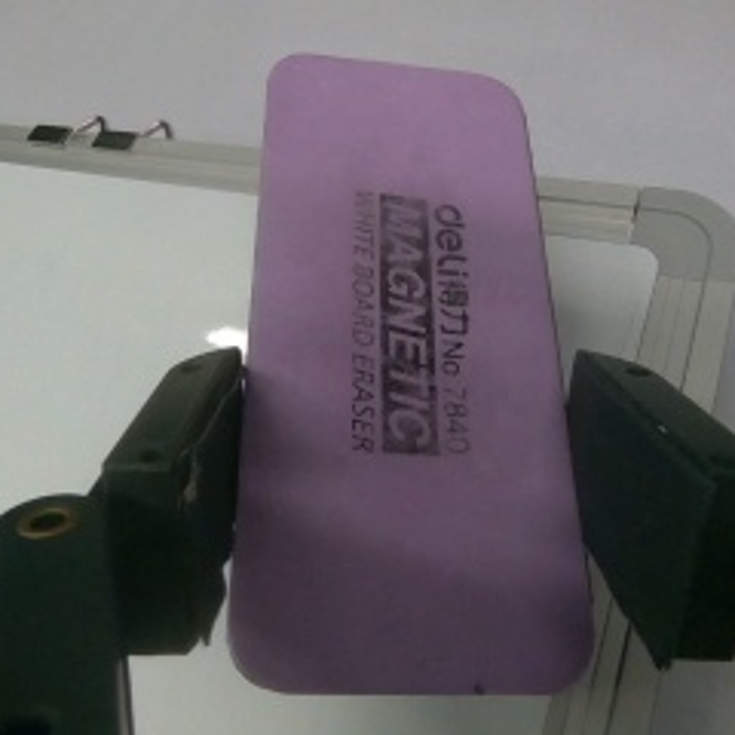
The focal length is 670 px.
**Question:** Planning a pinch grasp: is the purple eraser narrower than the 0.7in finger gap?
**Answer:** no

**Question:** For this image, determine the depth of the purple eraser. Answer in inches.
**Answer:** 3.4in

